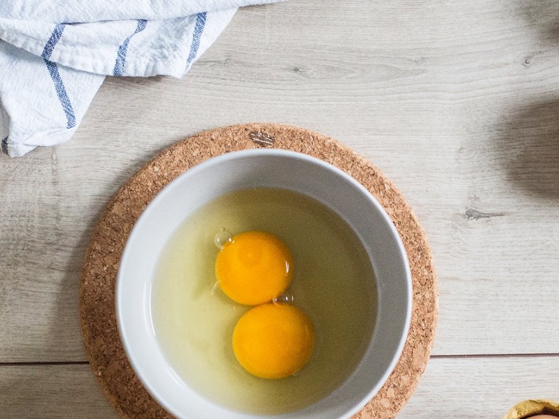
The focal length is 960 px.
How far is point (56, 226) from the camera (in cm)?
49.5
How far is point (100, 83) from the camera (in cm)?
49.3
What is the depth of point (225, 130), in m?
0.493
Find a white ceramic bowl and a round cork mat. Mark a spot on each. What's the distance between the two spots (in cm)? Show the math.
White ceramic bowl: at (277, 178), depth ≈ 44.7 cm
Round cork mat: at (152, 409), depth ≈ 47.9 cm
Gap across the image ≈ 12.8 cm
Depth gap = 47.9 - 44.7 = 3.2 cm
Straight-line distance = sqrt(gap across the image^2 + depth gap^2) = sqrt(12.8^2 + 3.2^2) = 13.2 cm
